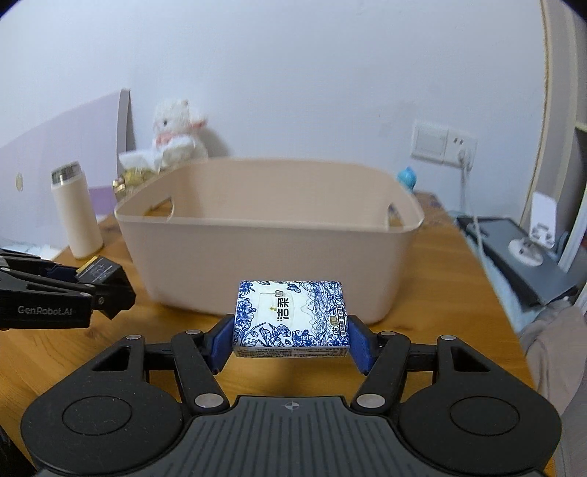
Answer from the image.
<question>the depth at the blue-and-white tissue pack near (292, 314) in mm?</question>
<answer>approx. 133 mm</answer>
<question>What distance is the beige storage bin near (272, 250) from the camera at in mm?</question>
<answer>approx. 205 mm</answer>
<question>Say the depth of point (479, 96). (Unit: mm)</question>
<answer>approx. 468 mm</answer>
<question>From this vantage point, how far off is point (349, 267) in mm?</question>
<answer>approx. 212 mm</answer>
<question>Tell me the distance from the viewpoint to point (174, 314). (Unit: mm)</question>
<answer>approx. 276 mm</answer>
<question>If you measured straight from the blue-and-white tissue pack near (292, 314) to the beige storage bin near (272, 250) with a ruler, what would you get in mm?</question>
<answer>approx. 81 mm</answer>
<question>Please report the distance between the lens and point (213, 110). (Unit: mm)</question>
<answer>approx. 613 mm</answer>
